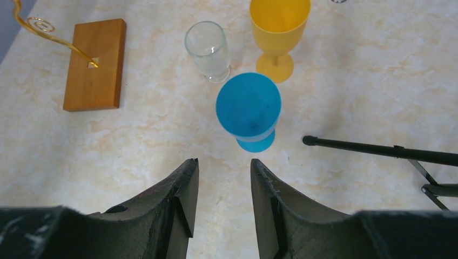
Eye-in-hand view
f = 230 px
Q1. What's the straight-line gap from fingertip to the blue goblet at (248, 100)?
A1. About 20.2 cm.

